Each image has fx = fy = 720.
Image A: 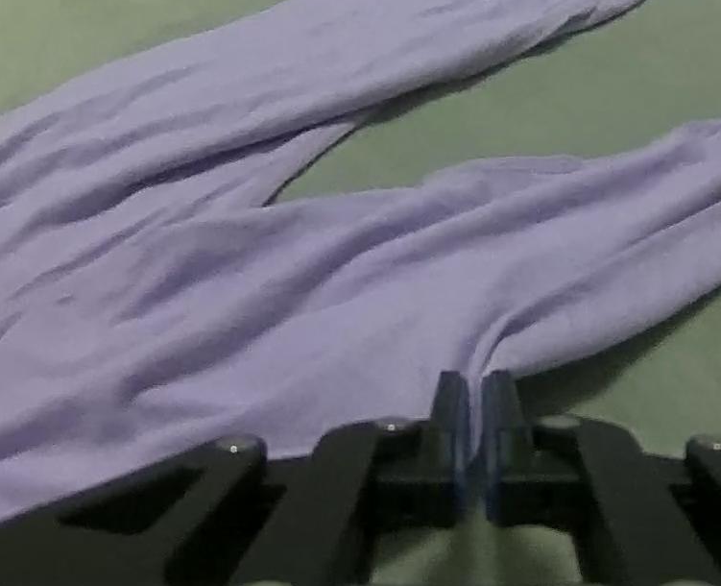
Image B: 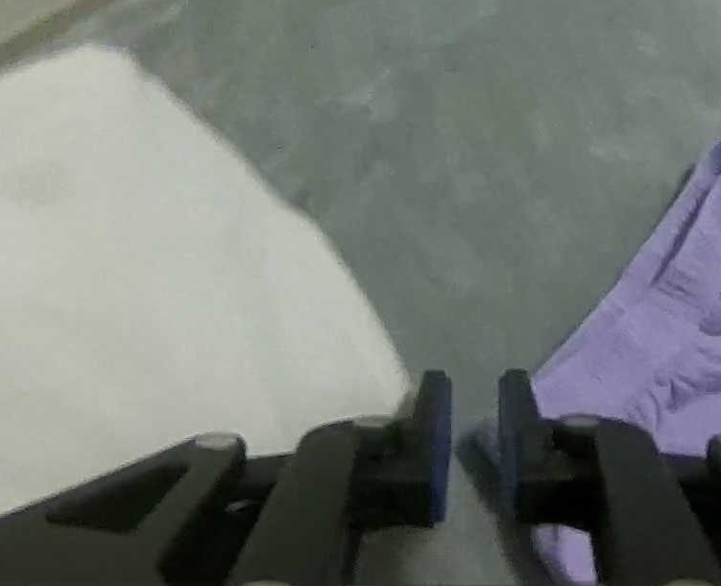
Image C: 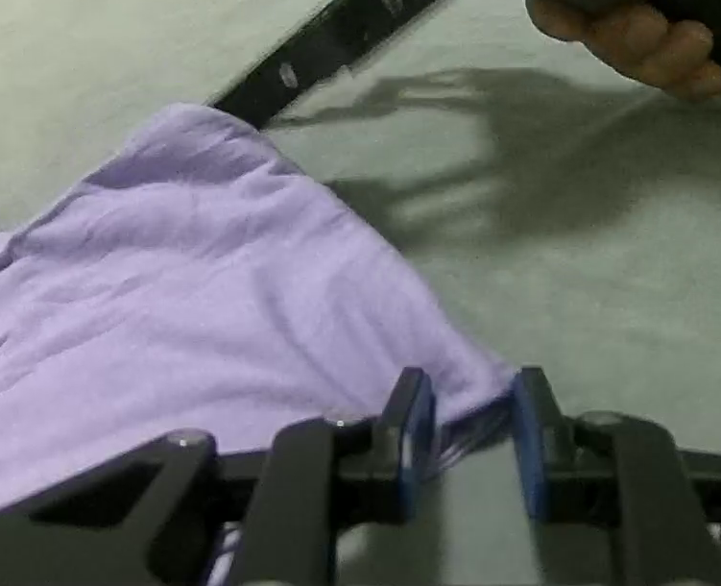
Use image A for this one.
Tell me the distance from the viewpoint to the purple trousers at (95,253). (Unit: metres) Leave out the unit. 0.253
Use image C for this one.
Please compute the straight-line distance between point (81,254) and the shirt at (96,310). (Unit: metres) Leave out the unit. 0.031
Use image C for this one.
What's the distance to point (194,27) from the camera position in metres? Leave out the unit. 0.421
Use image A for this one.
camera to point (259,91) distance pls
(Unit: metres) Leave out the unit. 0.308
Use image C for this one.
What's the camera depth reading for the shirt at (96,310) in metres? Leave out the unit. 0.195
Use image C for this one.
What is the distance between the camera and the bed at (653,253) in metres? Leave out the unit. 0.195
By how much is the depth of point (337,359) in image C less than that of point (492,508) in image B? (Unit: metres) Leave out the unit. 0.026
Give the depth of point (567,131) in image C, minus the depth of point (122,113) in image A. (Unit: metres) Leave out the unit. -0.055
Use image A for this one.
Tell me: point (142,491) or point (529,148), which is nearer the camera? point (142,491)
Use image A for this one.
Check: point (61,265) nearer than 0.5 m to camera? Yep
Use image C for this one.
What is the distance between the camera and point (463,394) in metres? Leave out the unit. 0.154
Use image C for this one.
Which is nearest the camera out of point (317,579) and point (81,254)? point (317,579)
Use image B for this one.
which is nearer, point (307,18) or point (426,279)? point (426,279)
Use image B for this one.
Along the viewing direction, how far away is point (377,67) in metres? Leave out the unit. 0.304
